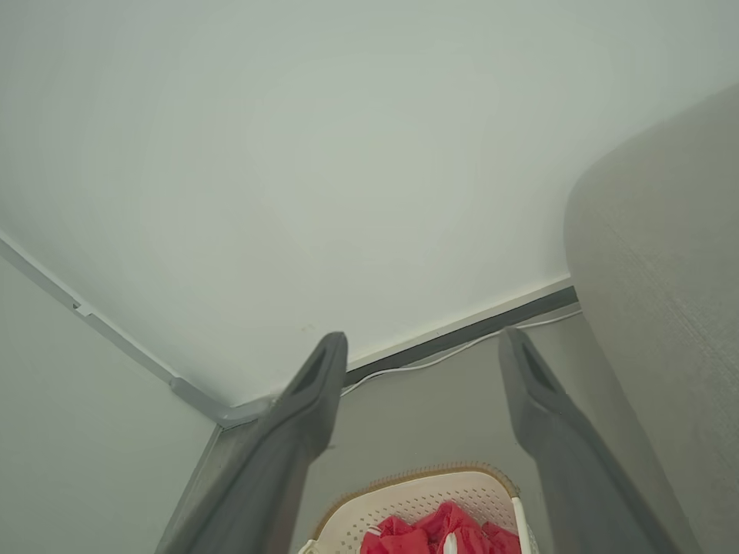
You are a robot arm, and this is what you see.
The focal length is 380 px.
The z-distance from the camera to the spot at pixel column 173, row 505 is 0.862m.
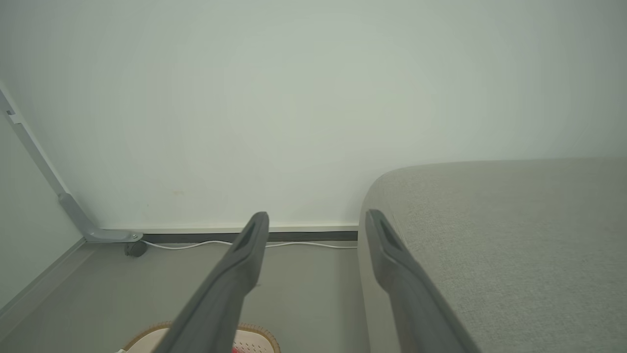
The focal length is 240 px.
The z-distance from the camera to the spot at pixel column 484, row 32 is 0.494m.
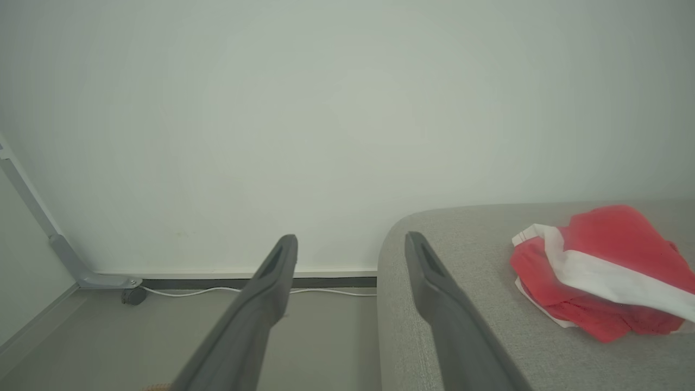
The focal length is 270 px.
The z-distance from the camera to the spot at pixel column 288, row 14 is 0.492m.
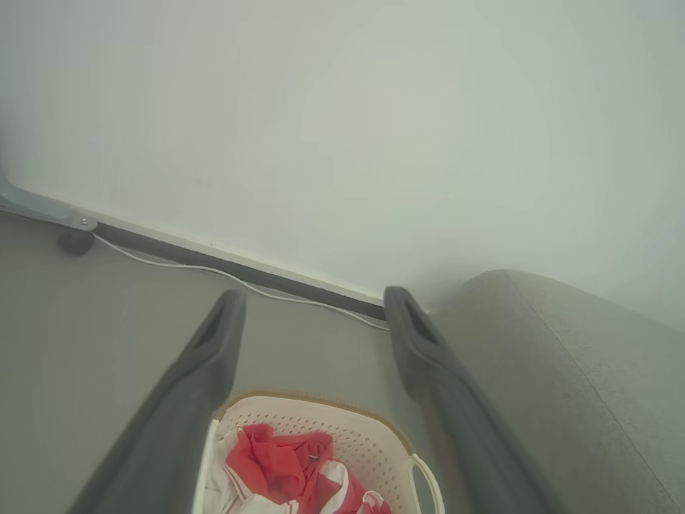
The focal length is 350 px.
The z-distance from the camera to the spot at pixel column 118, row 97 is 0.580m.
